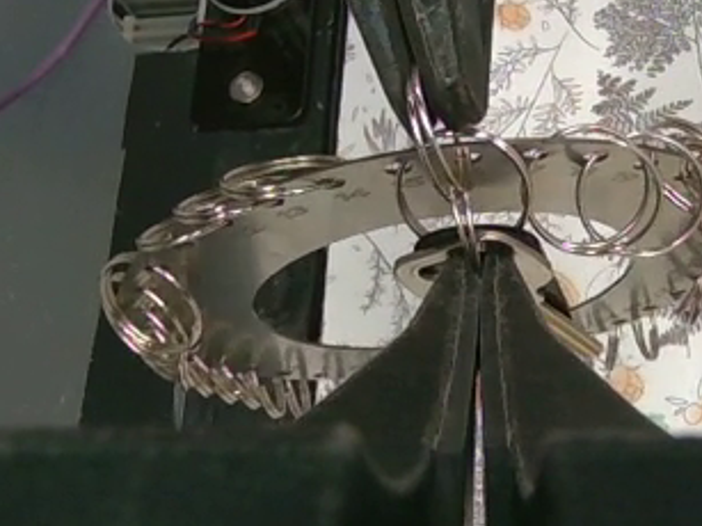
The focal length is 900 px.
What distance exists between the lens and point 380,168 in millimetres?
151

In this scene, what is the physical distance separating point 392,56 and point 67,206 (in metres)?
0.45

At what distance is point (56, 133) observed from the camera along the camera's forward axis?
570 mm

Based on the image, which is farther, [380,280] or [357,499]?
[380,280]

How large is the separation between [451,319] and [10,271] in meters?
0.48

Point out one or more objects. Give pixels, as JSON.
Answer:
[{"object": "keyring", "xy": [250, 266]}]

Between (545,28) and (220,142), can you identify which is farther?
(220,142)

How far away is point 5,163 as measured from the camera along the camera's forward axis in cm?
57.3

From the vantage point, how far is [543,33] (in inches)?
19.70

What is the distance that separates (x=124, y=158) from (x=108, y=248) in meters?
0.06

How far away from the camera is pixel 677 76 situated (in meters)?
0.47

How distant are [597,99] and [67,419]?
33.1 centimetres

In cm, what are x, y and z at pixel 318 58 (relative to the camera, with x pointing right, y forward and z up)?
(-1.9, 53.2, 12.1)

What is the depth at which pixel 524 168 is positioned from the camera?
0.14 metres

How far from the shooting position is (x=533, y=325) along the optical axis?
10.8cm

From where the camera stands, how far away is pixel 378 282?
0.48 metres

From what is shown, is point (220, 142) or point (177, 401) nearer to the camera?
point (177, 401)

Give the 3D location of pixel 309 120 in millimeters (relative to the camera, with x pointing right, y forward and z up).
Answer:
(-23, 524, 83)
